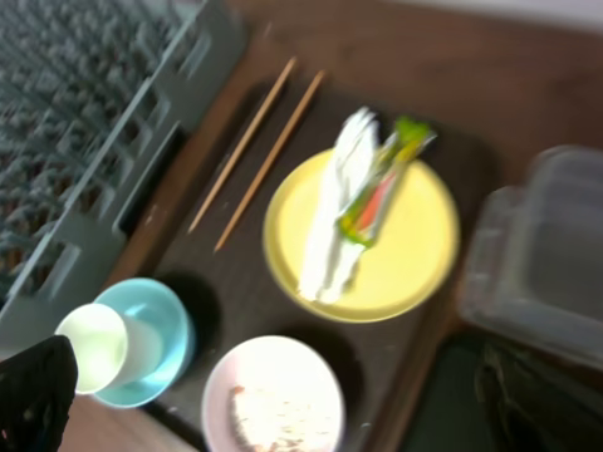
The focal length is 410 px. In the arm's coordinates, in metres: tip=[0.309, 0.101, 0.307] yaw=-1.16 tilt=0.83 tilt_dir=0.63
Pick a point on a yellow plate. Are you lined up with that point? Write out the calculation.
Yellow plate: at (405, 265)
Where the gripper would land, going straight down: (348, 384)
Error right in the image ~ 0.061 m
Error up in the image ~ 0.110 m
Image right, in the arm's axes = (cos(yaw), sin(yaw)) = (cos(-1.16), sin(-1.16)) = (0.399, -0.917)
Image up, in the arm's axes = (-sin(yaw), cos(yaw)) = (0.917, 0.399)
Move = error right * image right + error up * image up = 0.061 * (0.399, -0.917) + 0.110 * (0.917, 0.399) = (0.125, -0.012) m
New position = tip + move = (0.309, 0.101) + (0.125, -0.012) = (0.434, 0.089) m
Length of the move = sqrt(0.125**2 + (-0.012)**2) = 0.126 m
Lined up (within 0.02 m)? 0.126 >= 0.02, so no
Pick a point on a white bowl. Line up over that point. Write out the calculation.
White bowl: at (273, 363)
Where the gripper would land, going straight down: (348, 384)
Error right in the image ~ -0.067 m
Error up in the image ~ 0.018 m
Image right, in the arm's axes = (cos(yaw), sin(yaw)) = (cos(-1.16), sin(-1.16)) = (0.399, -0.917)
Image up, in the arm's axes = (-sin(yaw), cos(yaw)) = (0.917, 0.399)
Move = error right * image right + error up * image up = -0.067 * (0.399, -0.917) + 0.018 * (0.917, 0.399) = (-0.010, 0.069) m
New position = tip + move = (0.309, 0.101) + (-0.010, 0.069) = (0.299, 0.170) m
Length of the move = sqrt((-0.010)**2 + 0.069**2) = 0.070 m
Lined up already (within 0.02 m)? 0.070 >= 0.02, so no
